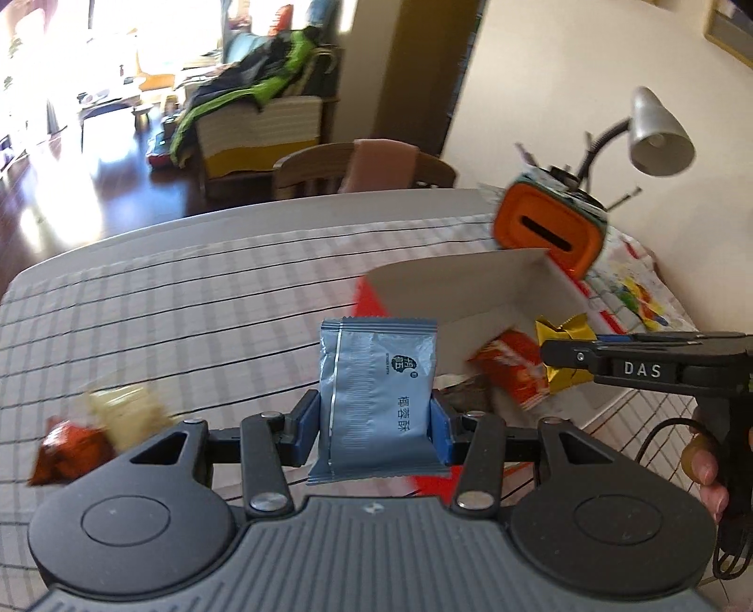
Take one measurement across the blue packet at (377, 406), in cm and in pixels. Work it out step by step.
True size ≈ 6.8 cm
Opposite edges: (371, 317), (382, 477)
Size in pixels = √((382 − 371)² + (477 − 317)²) = 160 px
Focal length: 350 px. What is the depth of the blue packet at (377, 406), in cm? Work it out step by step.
Depth = focal length × true size ÷ size in pixels = 350 × 6.8 ÷ 160 = 14.9 cm
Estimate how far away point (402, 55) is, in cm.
183.1
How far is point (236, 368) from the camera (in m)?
0.357
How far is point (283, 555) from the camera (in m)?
0.045
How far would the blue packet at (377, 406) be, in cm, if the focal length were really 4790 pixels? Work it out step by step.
Depth = focal length × true size ÷ size in pixels = 4790 × 6.8 ÷ 160 = 203.6 cm
